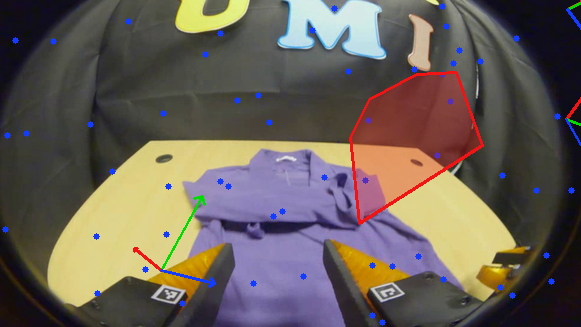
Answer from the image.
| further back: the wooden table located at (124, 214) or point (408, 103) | point (408, 103) |
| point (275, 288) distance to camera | 20.7 cm |
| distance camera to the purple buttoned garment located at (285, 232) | 30.5 cm |
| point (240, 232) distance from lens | 29.7 cm |
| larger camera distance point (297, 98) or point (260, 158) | point (297, 98) |
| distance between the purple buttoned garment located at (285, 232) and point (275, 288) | 11.6 cm |
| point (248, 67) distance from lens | 57.3 cm |
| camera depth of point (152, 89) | 57.6 cm |
